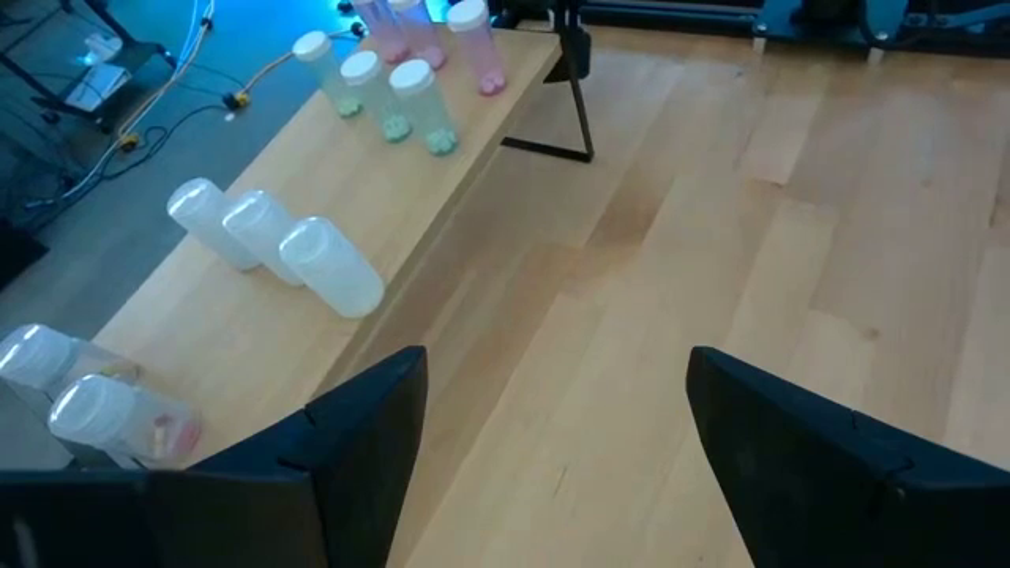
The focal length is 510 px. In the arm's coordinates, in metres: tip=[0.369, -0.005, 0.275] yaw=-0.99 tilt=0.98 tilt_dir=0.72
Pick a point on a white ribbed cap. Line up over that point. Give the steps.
White ribbed cap: pixel (37, 347)
Spot straight below the gripper: (615, 562)
Offset right in the image ≈ -0.303 m
Offset up in the image ≈ 0.091 m
Image right, in the arm's axes = (cos(yaw), sin(yaw)) = (cos(-0.99), sin(-0.99)) = (0.549, -0.836)
Image up, in the arm's axes = (-sin(yaw), cos(yaw)) = (0.836, 0.549)
Move = offset right · image right + offset up · image up = -0.303 · (0.549, -0.836) + 0.091 · (0.836, 0.549) = (-0.090, 0.303) m
New position = tip + move = (0.369, -0.005) + (-0.090, 0.303) = (0.279, 0.298) m
Distance to move = √((-0.090)² + 0.303²) = 0.316 m
Lined up already (within 0.02 m)? 0.316 ≥ 0.02, so no
